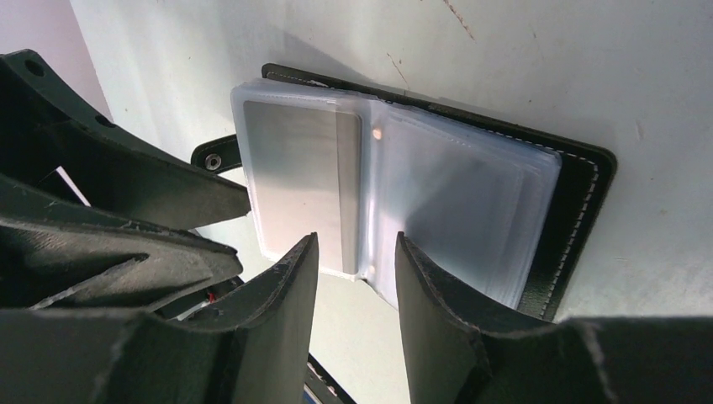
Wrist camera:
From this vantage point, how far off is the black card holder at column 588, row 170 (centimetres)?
9.7
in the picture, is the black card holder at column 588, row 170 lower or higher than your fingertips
higher
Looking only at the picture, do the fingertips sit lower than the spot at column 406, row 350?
no
